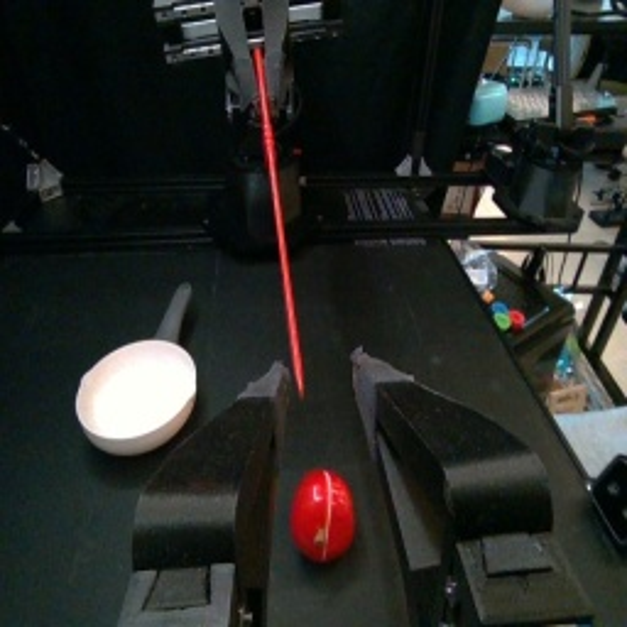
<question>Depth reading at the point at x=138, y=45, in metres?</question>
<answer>Around 0.676 meters</answer>
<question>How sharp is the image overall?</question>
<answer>Slightly soft and low-resolution</answer>
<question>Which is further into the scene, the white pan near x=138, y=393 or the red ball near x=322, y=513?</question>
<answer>The white pan</answer>
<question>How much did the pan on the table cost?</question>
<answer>The photo can't show what the pan cost, so I can't tell.</answer>
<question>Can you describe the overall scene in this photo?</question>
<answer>A robot gripper with two dark jaws reaches over a black work surface, with a shiny red egg-shaped object between the jaws and a small white pan with a grey handle to the left. Another robot arm stands at the far side, with a thin red line or rod running from it toward the near gripper. A cluttered room is visible beyond the table on the right.</answer>
